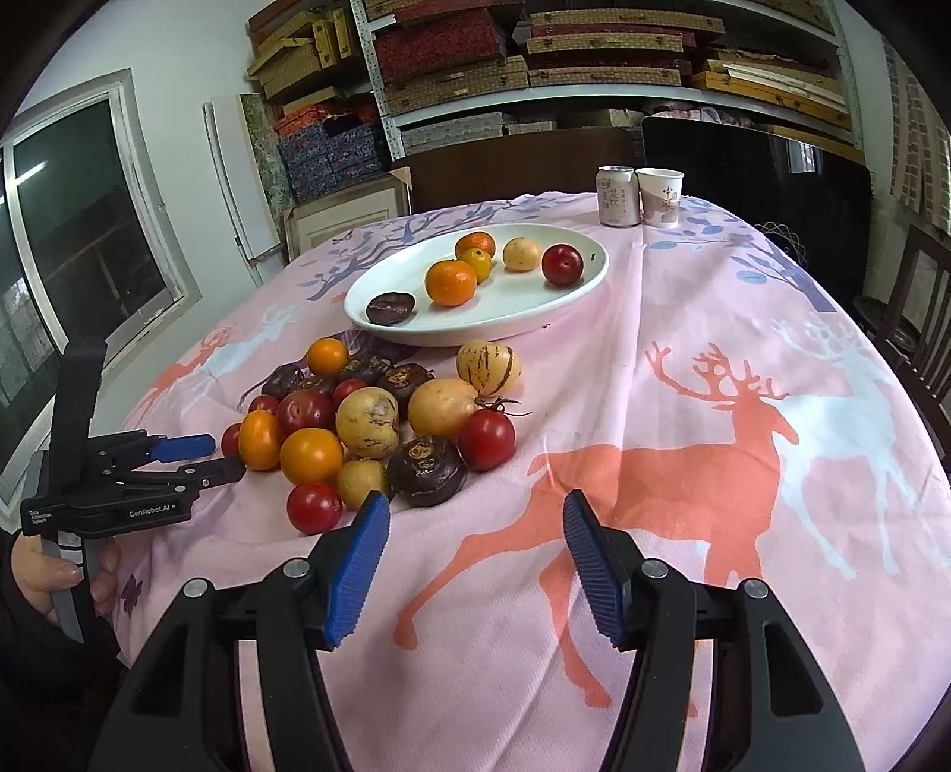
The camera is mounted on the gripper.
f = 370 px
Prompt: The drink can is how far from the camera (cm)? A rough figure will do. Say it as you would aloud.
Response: forty-four centimetres

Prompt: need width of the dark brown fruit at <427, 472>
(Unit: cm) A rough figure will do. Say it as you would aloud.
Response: four centimetres

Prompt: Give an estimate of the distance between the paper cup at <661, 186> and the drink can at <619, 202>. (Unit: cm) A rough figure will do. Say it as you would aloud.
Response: seven centimetres

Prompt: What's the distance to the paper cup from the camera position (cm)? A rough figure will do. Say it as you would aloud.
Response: thirty-nine centimetres

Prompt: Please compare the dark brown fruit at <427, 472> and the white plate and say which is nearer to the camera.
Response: the dark brown fruit

